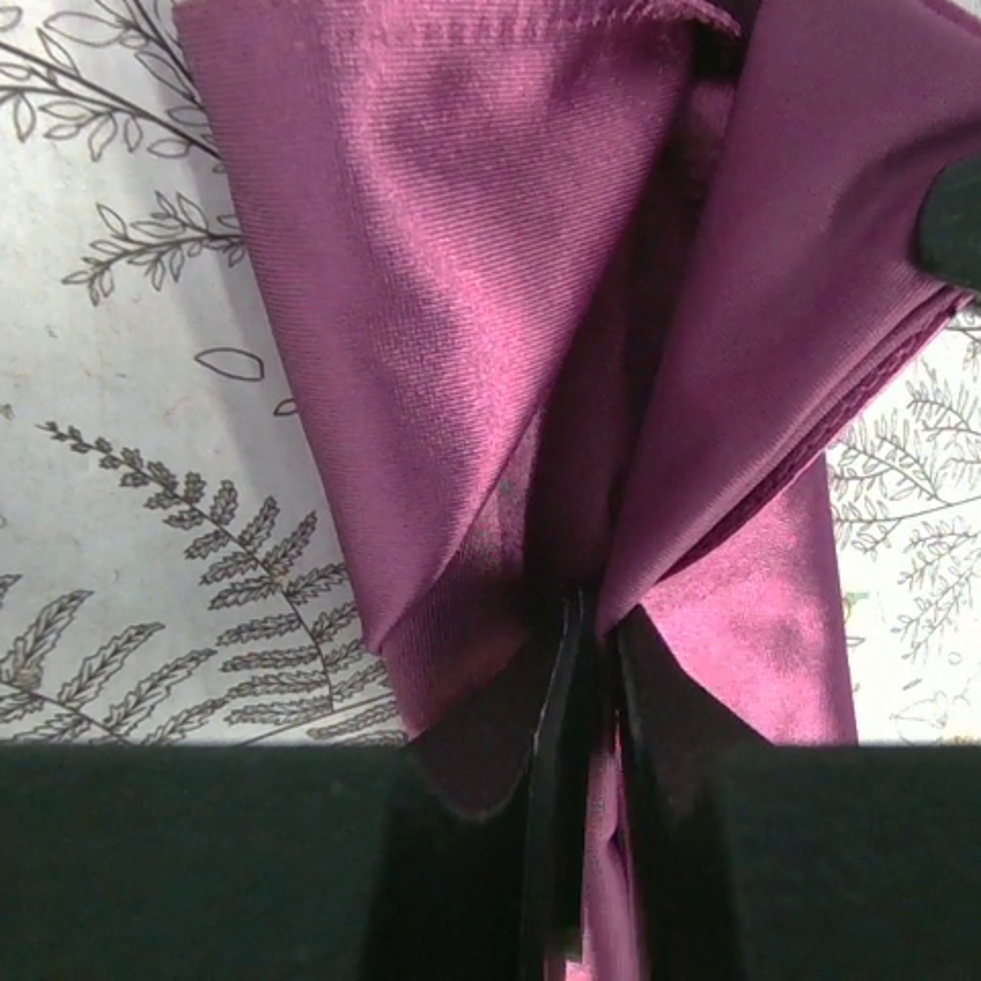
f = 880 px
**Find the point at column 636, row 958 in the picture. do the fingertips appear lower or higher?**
Higher.

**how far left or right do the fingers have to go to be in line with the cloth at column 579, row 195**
Left by 3 mm.

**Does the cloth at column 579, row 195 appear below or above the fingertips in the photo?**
Above.

